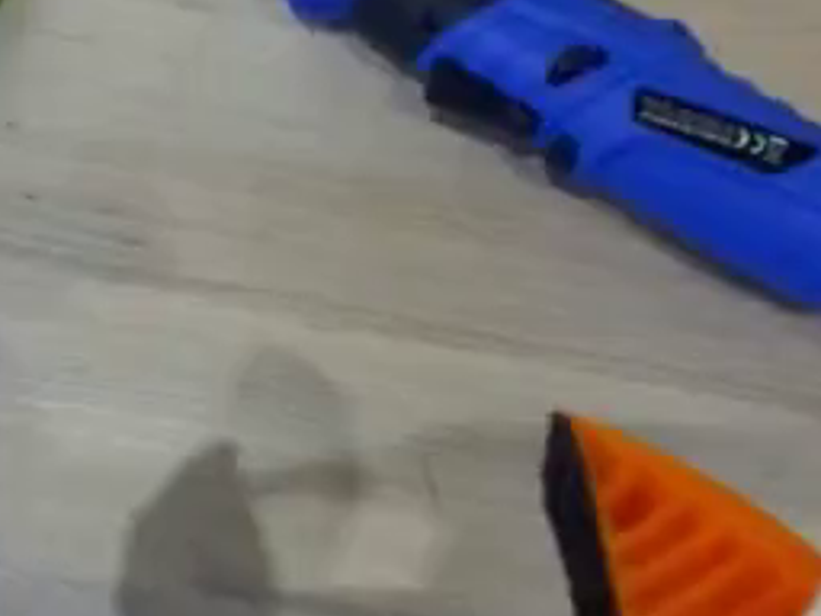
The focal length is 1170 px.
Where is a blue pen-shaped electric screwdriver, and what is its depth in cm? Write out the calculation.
Position in the image: (575, 78)
Endpoints: (610, 197), (694, 38)
Size in pixels = √((694 − 610)² + (197 − 38)²) = 180 px
Actual size ≈ 4.8 cm
Distance = focal length × actual size ÷ size in pixels = 1170 × 4.8 ÷ 180 = 31.2 cm
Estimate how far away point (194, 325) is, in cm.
37.0
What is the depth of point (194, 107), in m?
0.374
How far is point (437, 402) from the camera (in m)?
0.363
